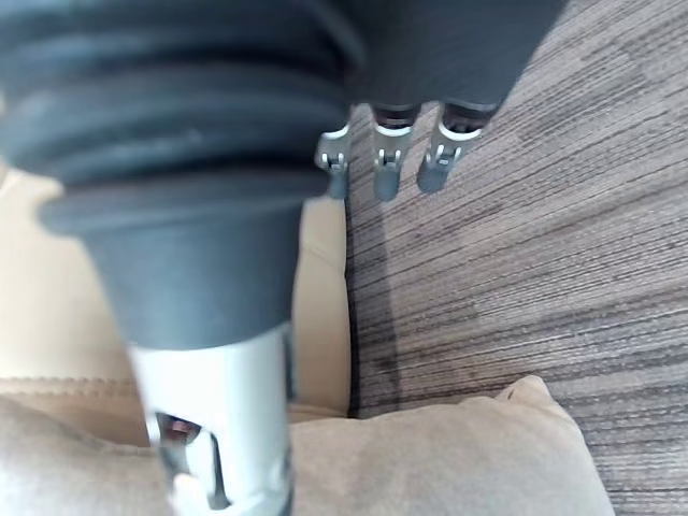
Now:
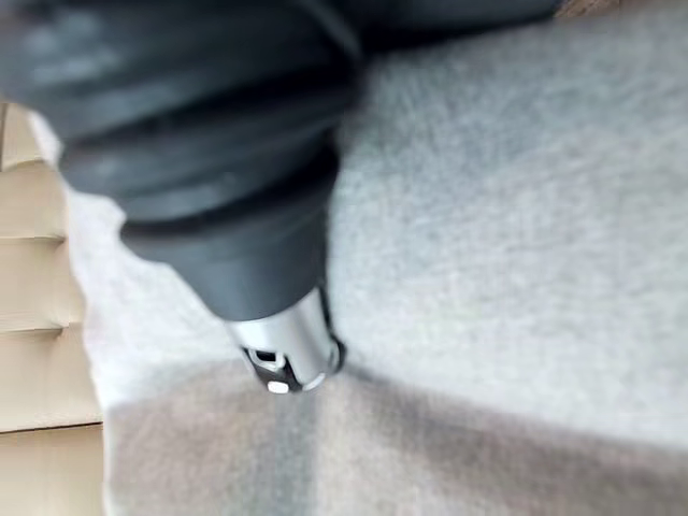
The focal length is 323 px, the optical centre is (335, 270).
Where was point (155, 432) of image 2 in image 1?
out of view
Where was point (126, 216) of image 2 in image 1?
moved
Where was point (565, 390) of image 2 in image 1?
out of view
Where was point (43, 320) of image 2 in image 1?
out of view
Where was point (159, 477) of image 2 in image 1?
out of view
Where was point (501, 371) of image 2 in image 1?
out of view
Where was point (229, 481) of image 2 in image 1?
out of view
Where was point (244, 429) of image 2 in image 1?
out of view
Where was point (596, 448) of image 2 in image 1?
out of view
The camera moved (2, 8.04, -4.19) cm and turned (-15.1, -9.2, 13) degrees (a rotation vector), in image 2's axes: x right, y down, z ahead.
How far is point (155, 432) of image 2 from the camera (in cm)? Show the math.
Same point in image 1: out of view, so can't triangulate
Depth ≈ 11.4 cm
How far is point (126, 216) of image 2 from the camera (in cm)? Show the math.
Same point in image 1: it moved, so can't triangulate
Depth ≈ 10.0 cm
